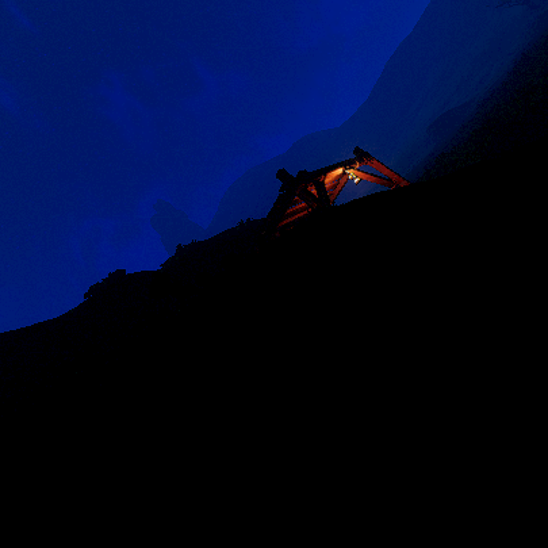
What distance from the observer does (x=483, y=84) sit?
196 ft

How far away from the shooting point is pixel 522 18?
54.9 metres

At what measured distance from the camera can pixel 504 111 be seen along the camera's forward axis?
1955 centimetres

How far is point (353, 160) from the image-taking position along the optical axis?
12738mm

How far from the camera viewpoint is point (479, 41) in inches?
2796

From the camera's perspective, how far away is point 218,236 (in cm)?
1744

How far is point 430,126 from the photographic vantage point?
55687 mm

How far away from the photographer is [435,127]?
5534cm
